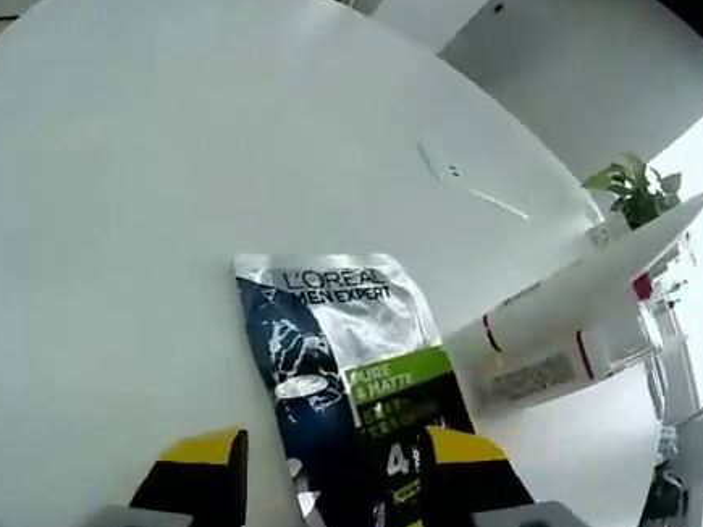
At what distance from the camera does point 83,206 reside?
0.408ft

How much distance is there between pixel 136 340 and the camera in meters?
0.114

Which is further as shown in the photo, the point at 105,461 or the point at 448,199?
the point at 448,199

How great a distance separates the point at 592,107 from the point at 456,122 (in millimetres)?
2354

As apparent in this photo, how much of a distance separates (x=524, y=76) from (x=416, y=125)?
9.073ft

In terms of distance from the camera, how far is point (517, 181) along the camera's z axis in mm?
537

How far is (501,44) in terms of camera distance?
2.417 metres

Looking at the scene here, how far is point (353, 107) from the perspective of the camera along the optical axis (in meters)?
0.318

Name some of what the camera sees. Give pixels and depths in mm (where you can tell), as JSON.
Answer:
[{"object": "round white table", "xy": [120, 188], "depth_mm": 141}, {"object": "potted plant", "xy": [634, 188]}]

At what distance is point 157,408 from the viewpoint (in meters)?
0.106

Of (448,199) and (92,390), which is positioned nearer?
(92,390)

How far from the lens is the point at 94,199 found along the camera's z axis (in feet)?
0.424

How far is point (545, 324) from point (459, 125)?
1.437 ft

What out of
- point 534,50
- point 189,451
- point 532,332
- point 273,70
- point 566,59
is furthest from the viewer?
point 534,50

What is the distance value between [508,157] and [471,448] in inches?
24.76

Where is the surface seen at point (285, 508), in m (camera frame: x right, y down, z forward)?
(-0.025, 0.099, 0.110)

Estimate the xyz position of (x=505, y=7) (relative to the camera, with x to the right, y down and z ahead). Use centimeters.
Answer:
(148.7, -240.6, 229.3)

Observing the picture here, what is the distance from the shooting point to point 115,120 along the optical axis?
0.514 feet
